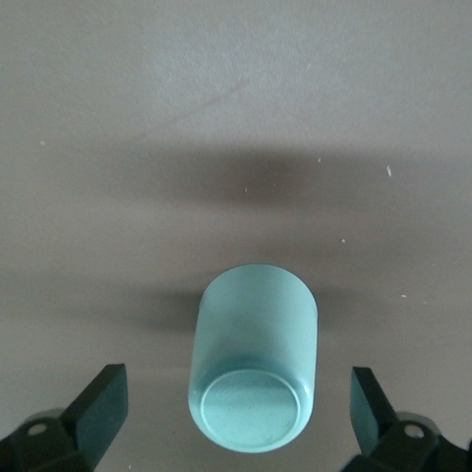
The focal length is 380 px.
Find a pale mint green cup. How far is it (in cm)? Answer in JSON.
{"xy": [253, 363], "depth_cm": 15.3}
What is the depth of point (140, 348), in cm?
25.0
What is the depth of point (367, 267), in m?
0.23
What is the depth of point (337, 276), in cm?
23.2
